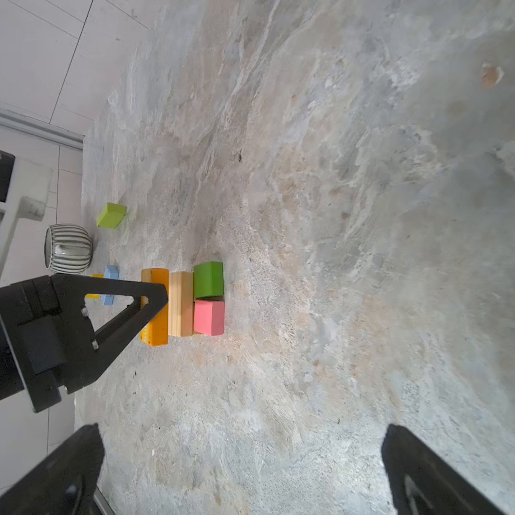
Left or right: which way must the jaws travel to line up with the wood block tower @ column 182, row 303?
Left.
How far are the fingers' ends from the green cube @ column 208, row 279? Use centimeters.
Around 18.7 centimeters.
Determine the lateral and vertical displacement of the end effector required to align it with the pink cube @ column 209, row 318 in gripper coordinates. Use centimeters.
2.6 centimeters left, 6.5 centimeters down.
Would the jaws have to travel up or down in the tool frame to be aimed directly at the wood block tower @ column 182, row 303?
Down.
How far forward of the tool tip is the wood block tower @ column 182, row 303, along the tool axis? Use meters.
Around 0.181 meters.
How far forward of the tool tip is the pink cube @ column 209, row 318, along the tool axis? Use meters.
Around 0.163 meters.
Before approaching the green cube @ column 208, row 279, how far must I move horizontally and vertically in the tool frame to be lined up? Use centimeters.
2.7 centimeters left, 3.7 centimeters down.
